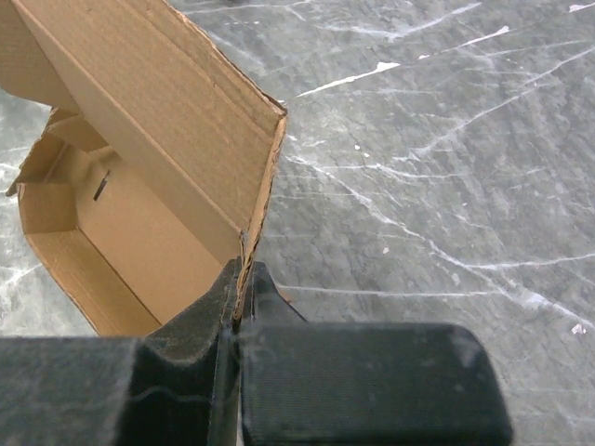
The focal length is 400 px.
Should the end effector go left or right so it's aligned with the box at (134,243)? Left.
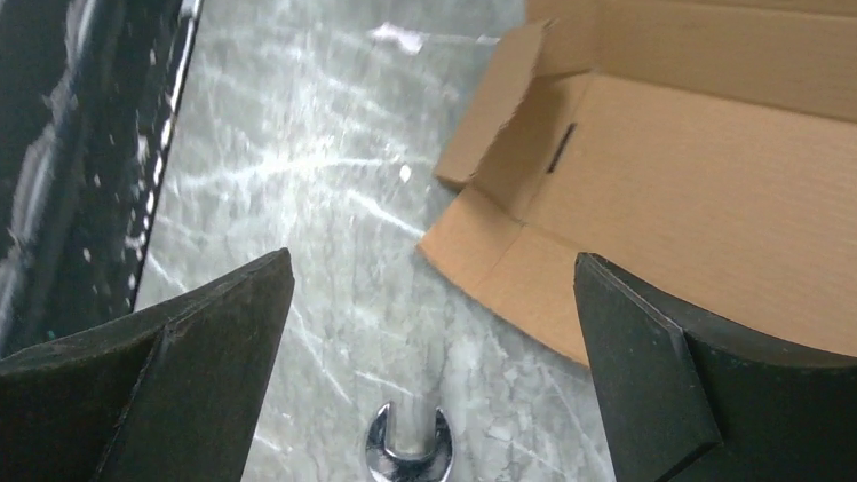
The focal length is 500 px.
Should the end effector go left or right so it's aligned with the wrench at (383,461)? Left.
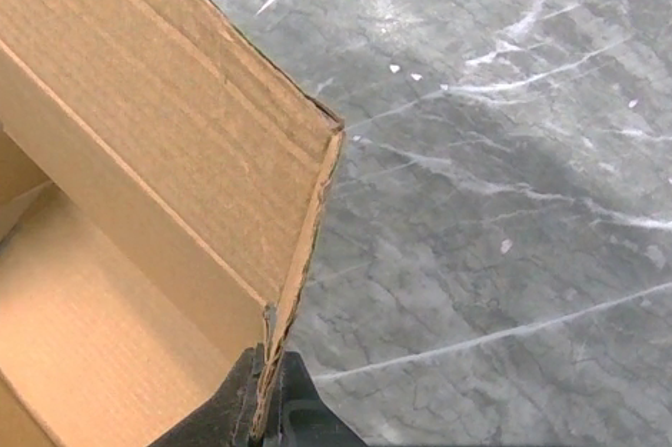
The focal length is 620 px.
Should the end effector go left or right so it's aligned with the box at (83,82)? Left.
